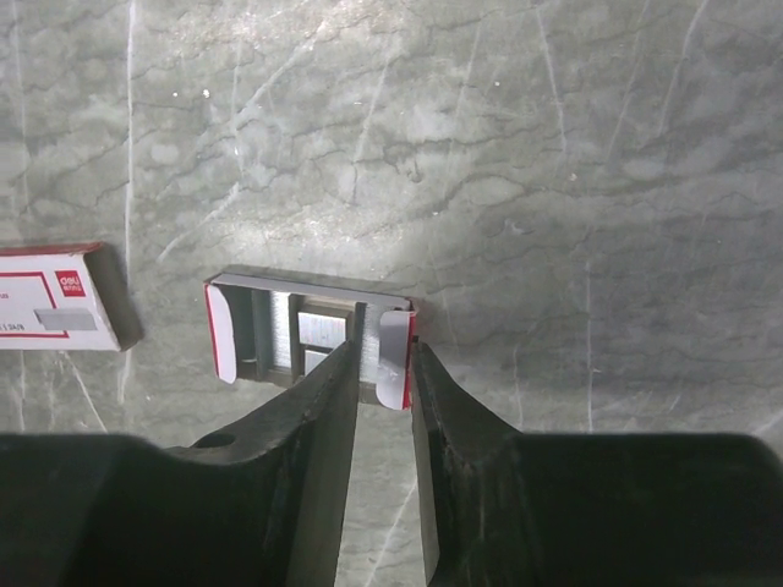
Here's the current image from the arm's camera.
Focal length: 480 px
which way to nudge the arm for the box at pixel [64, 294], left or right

Left.

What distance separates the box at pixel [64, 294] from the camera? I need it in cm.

17.2 cm.

